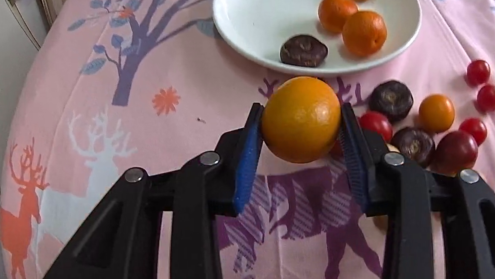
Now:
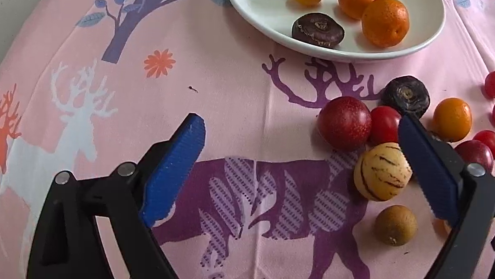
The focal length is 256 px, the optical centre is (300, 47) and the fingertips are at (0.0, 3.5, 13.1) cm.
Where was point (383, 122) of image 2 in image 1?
[372, 126]
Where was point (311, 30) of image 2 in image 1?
[297, 52]
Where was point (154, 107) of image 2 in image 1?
[169, 141]
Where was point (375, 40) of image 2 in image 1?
[357, 51]
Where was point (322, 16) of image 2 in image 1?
[305, 37]
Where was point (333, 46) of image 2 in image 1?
[319, 63]
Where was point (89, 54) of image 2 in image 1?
[99, 100]
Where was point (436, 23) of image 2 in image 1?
[413, 25]
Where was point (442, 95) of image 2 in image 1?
[425, 91]
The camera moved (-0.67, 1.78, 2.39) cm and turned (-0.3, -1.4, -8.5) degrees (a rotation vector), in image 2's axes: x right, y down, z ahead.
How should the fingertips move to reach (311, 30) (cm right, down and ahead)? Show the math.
In image 1: (297, 52)
Lens distortion: small
Corrected for the turn = (297, 52) rotated by (0.3, 1.4, 8.5) degrees = (303, 51)
Disparity in y = 51 − 30 = 21 px
Pixels from centre = 51 − 47 = 4 px
Depth = (focal length × move down − pixels from centre × move ahead) / disparity = (256 × 1.78 − 4 × 2.39) / 21 = (455.68 − 9.56) / 21 = 446.12 / 21 = 21.2 cm
Right of the camera = (x − centre x) × depth / focal length = (311 − 300) × 21.2 / 256 = 0.9 cm
Down from the camera = (y − centre y) × depth / focal length = (30 − 47) × 21.2 / 256 = -1.4 cm
Offset = (right, down, depth) − fingertips = (0.9, -1.4, 21.2) − (0.0, 3.5, 13.1) = (0.9, -4.9, 8.1) cm
If I closed now, would that point be between the fingertips? no
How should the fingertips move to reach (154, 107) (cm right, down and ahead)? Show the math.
In image 1: (169, 141)
Lens distortion: too large to triangulate
Estimated depth ≈ 18.2 cm
Right of the camera ≈ -12.0 cm
Down from the camera ≈ 4.9 cm
Offset = (right, down, depth) − fingertips = (-12.0, 4.9, 18.2) − (0.0, 3.5, 13.1) = (-12.0, 1.4, 5.1) cm
If I closed now, would that point be between the fingertips? no
